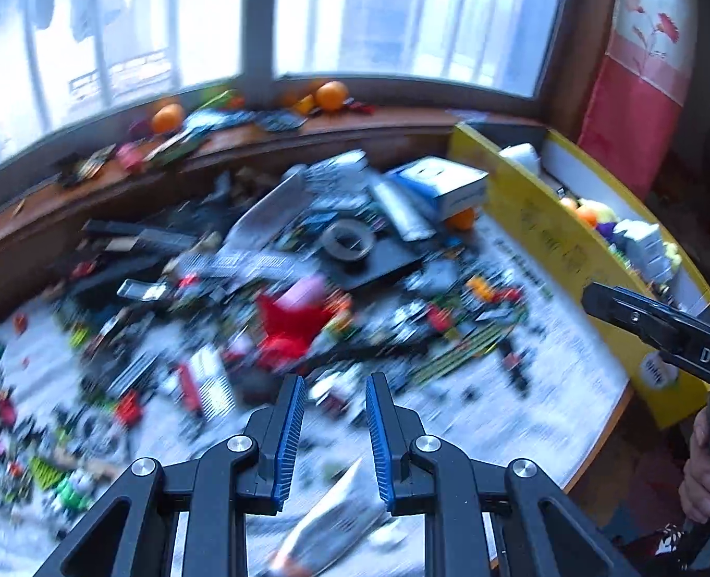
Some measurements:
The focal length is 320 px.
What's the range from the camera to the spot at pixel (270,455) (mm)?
roughly 72 mm

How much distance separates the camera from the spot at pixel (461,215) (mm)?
roughly 359 mm

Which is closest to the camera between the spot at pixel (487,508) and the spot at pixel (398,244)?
the spot at pixel (487,508)

